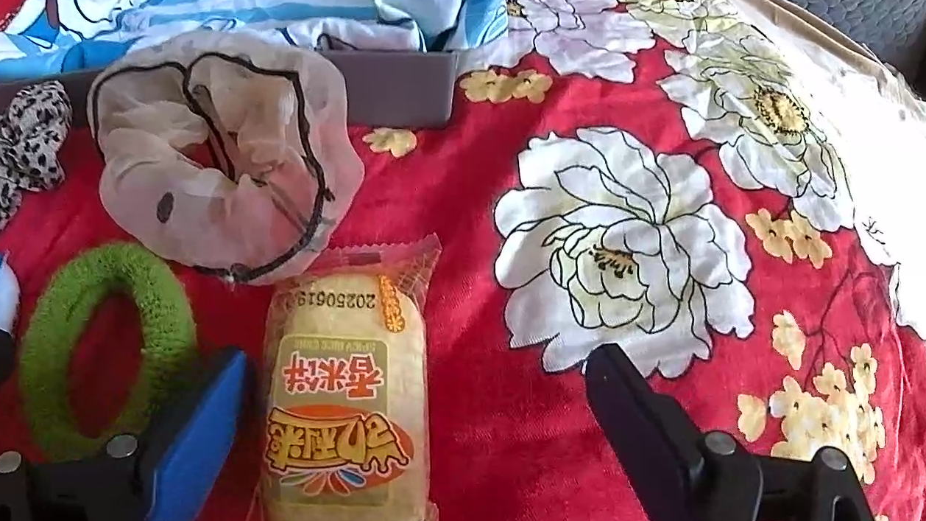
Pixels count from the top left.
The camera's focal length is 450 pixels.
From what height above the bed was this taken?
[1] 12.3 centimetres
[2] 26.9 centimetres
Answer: 1
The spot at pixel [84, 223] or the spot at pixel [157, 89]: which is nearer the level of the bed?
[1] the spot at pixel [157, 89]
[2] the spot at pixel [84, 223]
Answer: 2
